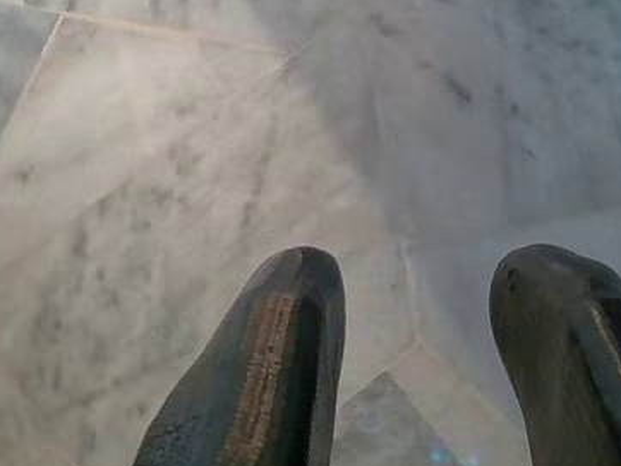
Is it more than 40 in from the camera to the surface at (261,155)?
no
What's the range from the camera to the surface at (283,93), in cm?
72.8 cm
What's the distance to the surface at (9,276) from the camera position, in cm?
72.6 cm
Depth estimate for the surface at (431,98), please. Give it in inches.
27.9 in
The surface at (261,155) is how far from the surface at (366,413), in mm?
277 mm
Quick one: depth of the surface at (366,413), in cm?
65.9 cm
